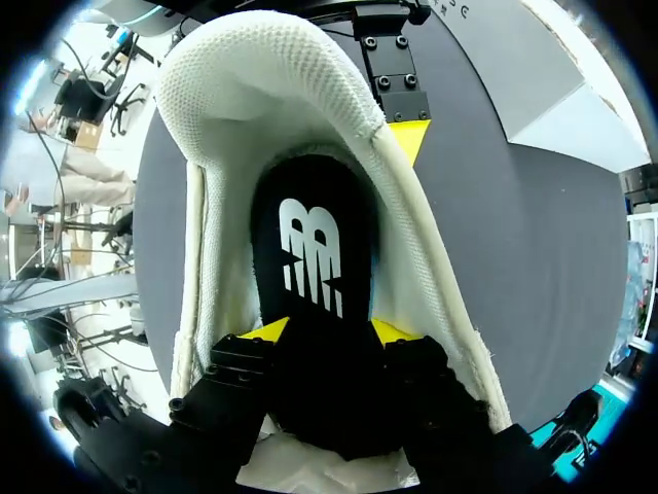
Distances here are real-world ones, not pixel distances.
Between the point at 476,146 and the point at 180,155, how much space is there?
255mm

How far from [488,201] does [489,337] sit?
3.88 inches

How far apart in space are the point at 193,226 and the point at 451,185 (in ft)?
0.47

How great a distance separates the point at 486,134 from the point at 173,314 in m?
0.32

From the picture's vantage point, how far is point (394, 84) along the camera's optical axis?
70 mm

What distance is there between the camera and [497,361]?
4.53 inches

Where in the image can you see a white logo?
(309, 248)

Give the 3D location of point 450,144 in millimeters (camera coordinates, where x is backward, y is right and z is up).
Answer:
(-125, 84, 69)

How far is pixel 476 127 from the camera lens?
120 millimetres

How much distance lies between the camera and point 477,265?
121 millimetres

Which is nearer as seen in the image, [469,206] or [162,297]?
[469,206]

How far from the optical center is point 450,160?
0.409ft

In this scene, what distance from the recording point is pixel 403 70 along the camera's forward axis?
6.7 centimetres

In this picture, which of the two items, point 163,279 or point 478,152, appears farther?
point 163,279

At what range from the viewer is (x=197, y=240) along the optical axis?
0.07 meters

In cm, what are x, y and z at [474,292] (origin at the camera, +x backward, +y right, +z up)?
(-12.1, 9.7, -3.4)

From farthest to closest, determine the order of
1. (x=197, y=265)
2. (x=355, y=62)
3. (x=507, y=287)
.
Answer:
(x=355, y=62)
(x=507, y=287)
(x=197, y=265)

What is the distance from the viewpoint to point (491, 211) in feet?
0.39
